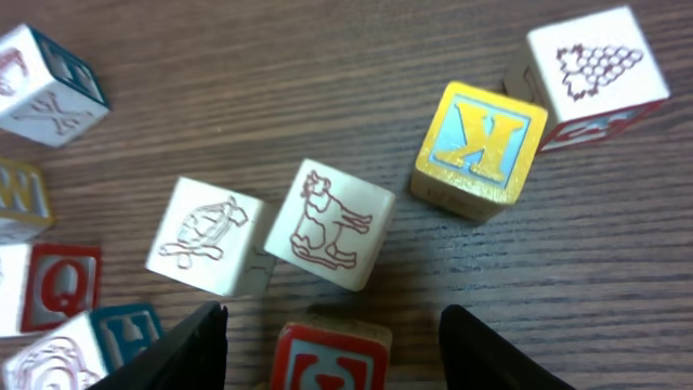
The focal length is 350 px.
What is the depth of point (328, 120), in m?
0.140
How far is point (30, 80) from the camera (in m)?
0.130
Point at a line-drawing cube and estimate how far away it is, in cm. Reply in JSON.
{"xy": [206, 235], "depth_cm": 10.5}
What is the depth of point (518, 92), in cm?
12.0
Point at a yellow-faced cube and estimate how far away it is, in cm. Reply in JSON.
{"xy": [480, 143], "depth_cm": 9.8}
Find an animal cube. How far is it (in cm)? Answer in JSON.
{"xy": [328, 225], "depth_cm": 10.0}
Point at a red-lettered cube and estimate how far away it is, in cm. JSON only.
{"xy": [328, 363], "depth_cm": 9.1}
